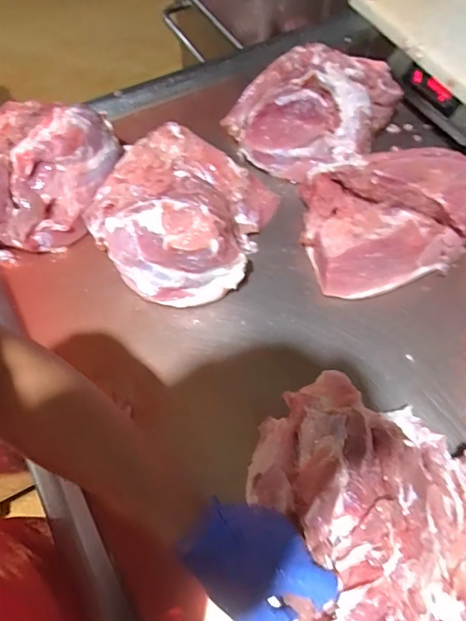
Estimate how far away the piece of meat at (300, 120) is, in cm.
71.0
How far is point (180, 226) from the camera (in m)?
0.535
